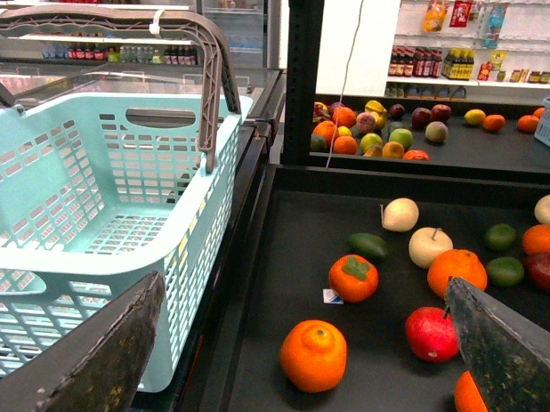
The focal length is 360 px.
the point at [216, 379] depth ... 14.9 in.
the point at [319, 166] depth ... 40.7 in.
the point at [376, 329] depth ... 22.5 in.
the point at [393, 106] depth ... 63.0 in.
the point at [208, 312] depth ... 16.2 in.
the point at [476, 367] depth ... 3.4 in.
